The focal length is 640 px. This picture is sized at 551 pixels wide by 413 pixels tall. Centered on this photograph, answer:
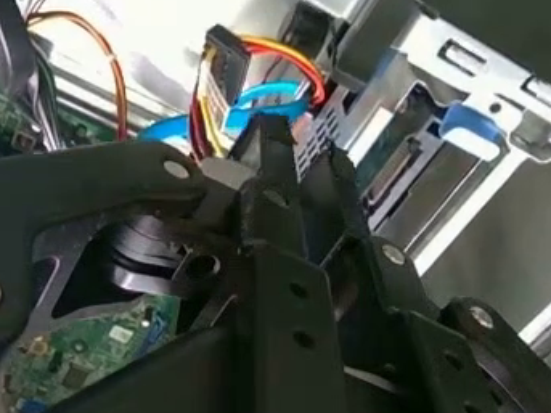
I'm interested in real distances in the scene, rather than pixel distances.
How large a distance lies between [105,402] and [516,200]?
247mm

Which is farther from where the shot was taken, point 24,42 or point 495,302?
point 495,302

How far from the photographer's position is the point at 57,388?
1.448ft

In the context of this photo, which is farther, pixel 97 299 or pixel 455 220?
pixel 455 220

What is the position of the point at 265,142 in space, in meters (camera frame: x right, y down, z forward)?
(-0.002, -0.015, 0.147)

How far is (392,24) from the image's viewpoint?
0.153m

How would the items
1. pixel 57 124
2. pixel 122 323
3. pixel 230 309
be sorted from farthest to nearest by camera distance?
pixel 122 323
pixel 57 124
pixel 230 309

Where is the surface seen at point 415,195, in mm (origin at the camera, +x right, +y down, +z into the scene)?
(43, -3, 199)

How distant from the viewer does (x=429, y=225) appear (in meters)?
0.206

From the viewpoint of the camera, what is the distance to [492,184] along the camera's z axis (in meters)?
0.195

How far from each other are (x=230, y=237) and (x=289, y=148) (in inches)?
1.60

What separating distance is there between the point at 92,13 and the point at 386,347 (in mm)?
268

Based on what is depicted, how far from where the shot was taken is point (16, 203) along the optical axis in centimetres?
8.4

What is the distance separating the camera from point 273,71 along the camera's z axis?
0.961 feet

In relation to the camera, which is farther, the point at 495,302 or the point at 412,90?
the point at 495,302

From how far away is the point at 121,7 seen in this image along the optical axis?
0.315 meters

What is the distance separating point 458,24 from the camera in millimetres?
148

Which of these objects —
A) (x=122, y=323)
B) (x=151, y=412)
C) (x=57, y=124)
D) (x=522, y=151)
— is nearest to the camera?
(x=151, y=412)

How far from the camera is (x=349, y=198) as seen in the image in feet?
0.475

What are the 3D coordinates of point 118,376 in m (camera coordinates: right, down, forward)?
(-0.018, 0.019, 0.072)

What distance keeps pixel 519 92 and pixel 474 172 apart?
37 millimetres

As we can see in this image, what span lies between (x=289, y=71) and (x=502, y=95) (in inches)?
4.77

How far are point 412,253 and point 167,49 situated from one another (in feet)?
0.597
